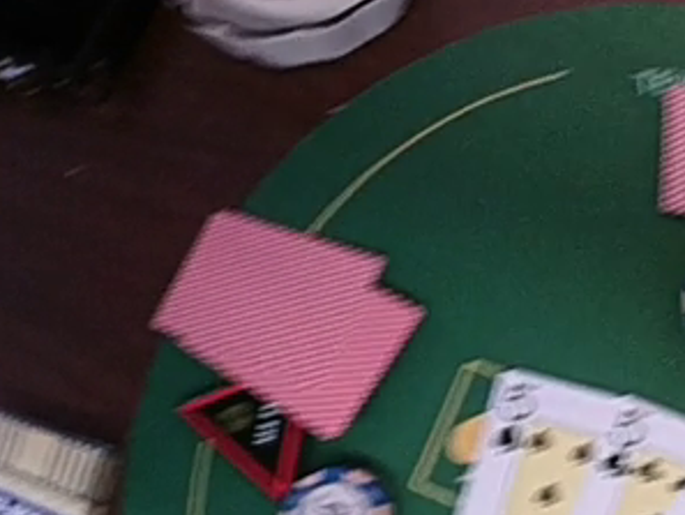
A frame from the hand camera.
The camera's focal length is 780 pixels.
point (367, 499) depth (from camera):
30 centimeters
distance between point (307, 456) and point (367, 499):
4 centimeters
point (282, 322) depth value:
33 centimeters
